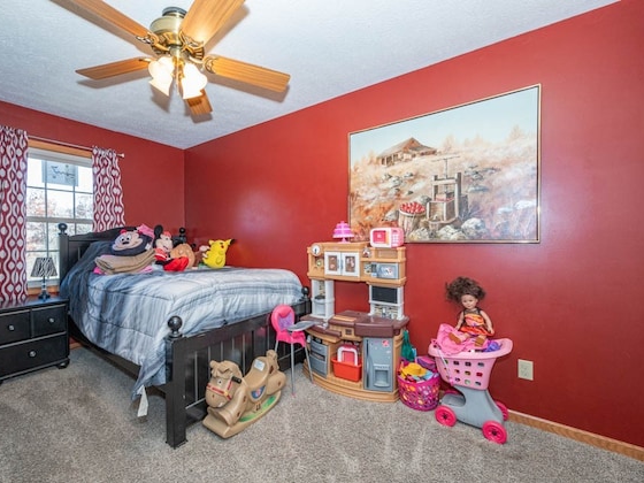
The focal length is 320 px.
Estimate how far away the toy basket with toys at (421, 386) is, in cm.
216.4
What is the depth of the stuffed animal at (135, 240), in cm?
289.8
